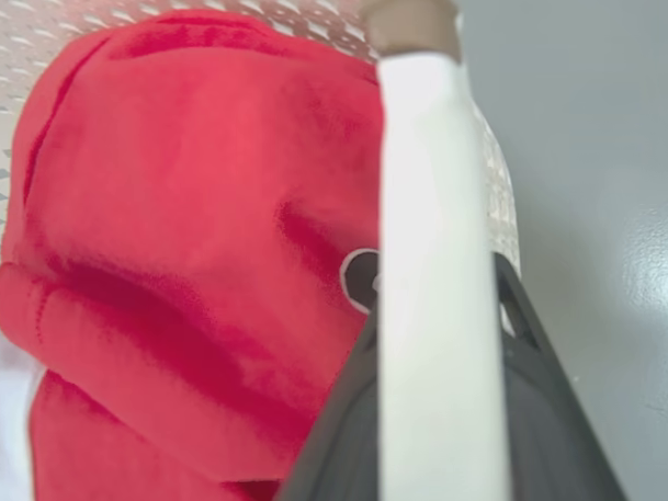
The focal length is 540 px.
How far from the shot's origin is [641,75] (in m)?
0.263

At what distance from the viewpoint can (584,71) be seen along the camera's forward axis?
0.278 meters

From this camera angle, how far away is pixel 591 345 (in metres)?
0.271

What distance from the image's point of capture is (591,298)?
10.72 inches

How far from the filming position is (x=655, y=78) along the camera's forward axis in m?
0.259

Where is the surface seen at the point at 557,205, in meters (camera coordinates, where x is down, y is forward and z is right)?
(-0.024, 0.282, 0.123)

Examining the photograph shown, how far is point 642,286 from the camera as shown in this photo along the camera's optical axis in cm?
26.0

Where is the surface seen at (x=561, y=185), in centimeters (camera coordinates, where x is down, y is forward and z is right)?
(-3.5, 28.2, 12.5)

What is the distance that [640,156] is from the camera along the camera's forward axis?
262 mm

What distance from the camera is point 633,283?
26.2 cm

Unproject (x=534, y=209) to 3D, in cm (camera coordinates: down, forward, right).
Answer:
(-2.2, 28.8, 11.2)

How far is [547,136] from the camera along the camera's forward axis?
28.6 cm
